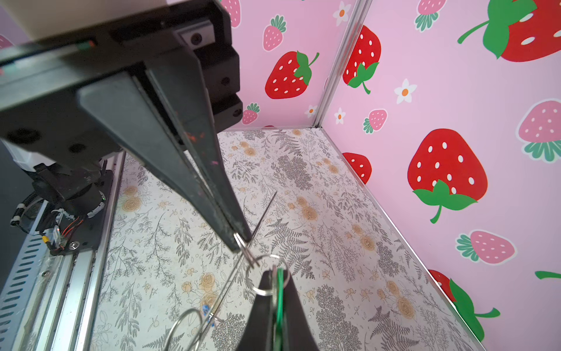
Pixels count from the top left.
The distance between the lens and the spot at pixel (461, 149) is 0.456 metres.
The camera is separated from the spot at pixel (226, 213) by 0.082 metres.
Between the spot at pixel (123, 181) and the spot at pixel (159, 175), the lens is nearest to the spot at pixel (159, 175).
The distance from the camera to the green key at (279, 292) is 0.077 metres.
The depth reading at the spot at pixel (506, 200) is 0.395 metres.
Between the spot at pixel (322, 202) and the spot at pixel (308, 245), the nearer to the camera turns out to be the spot at pixel (308, 245).
